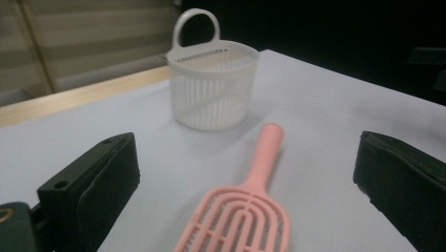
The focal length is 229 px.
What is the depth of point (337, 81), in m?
0.529
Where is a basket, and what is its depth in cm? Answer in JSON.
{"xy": [212, 87], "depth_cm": 27.0}
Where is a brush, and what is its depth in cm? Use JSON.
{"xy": [252, 205], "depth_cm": 19.2}
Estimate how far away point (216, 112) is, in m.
0.297
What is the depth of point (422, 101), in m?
0.487
